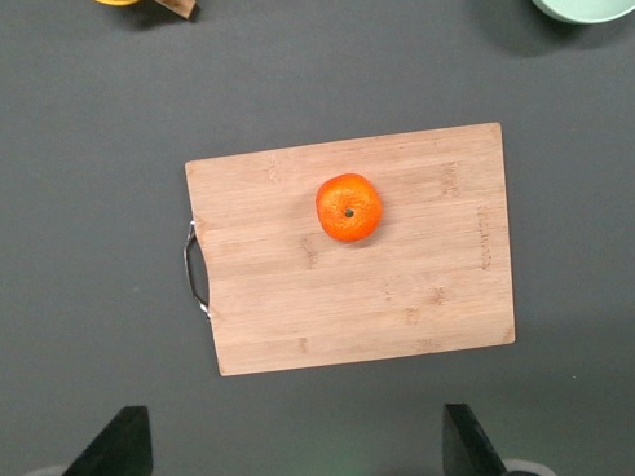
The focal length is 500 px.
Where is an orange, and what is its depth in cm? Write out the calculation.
Position in the image: (349, 208)
Edges: (337, 177), (360, 238)
Size in the image = sqrt((360 - 337)^2 + (238 - 177)^2) = 65 px
Physical size: about 6.2 cm
Depth = focal length * physical size / size in the image = 500 * 6.2 / 65 = 47.7 cm
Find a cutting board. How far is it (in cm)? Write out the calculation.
Position in the image: (298, 299)
Edges: (207, 267), (507, 232)
Size in the image = sqrt((507 - 207)^2 + (267 - 232)^2) = 302 px
Physical size: about 32.3 cm
Depth = focal length * physical size / size in the image = 500 * 32.3 / 302 = 53.5 cm
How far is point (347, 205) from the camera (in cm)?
47.5
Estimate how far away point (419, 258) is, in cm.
53.8
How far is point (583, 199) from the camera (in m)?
0.54
